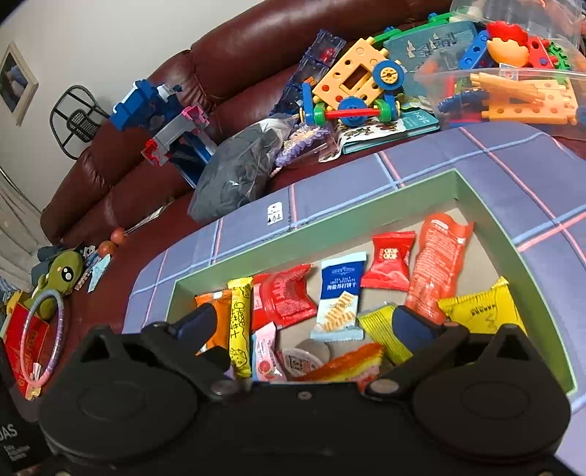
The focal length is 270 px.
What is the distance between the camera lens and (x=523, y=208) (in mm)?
240

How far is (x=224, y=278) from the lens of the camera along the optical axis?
352 millimetres

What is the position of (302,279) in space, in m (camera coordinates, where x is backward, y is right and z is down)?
(-0.311, -0.002, 0.043)

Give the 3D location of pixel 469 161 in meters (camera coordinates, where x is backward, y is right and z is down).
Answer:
(-0.326, 0.237, -0.115)

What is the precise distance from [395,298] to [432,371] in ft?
0.656

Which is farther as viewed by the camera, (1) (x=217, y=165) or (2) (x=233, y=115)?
(2) (x=233, y=115)

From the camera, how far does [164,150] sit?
1.910ft

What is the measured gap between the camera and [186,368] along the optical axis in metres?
0.061

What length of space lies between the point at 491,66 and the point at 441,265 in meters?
0.519

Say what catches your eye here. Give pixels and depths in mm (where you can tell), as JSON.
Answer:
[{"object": "box", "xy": [487, 212], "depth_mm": 202}, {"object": "jelly cup", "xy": [306, 357], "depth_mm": 214}, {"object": "pink packet", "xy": [266, 352], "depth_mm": 260}, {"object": "green plush toy", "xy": [59, 278]}]

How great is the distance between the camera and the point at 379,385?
0.183 ft

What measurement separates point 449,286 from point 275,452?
230 millimetres

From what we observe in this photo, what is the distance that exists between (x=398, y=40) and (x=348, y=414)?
0.791m

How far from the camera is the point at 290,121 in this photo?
1.996ft

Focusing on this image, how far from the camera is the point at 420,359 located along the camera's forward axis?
0.066m

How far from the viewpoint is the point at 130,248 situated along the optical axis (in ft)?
2.940

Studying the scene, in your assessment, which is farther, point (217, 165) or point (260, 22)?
point (260, 22)

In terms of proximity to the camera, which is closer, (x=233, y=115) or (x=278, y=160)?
(x=278, y=160)
